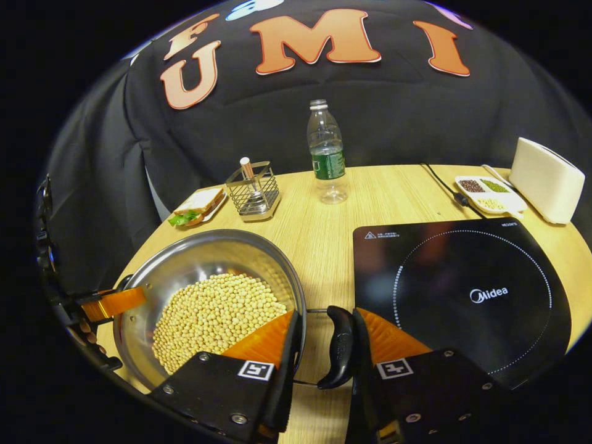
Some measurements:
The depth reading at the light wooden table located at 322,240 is 0.321 m.
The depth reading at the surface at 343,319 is 0.115 m.
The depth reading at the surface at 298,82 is 0.457 m.
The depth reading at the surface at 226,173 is 0.754 m.
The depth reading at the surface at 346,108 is 0.496 m.
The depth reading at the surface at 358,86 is 0.434 m.
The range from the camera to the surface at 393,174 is 0.465 m.
